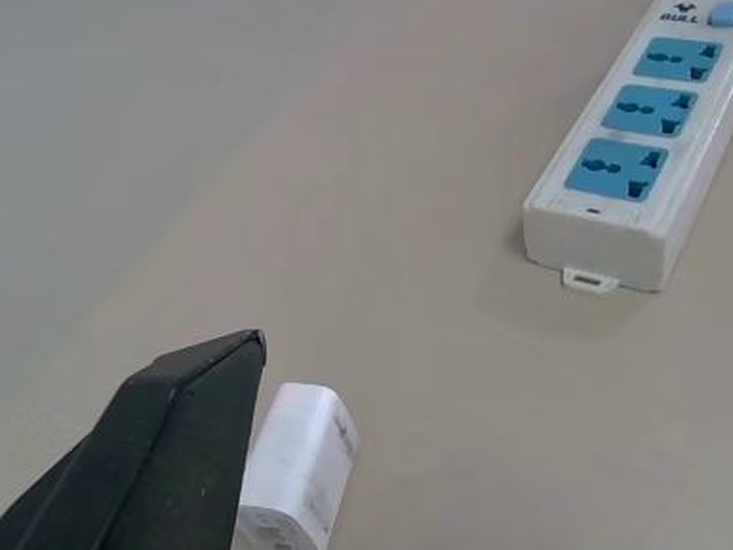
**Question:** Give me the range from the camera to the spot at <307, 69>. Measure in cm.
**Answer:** ~47.6 cm

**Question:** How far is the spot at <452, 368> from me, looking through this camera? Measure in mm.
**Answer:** ~291 mm

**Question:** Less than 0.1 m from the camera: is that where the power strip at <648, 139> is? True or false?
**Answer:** False

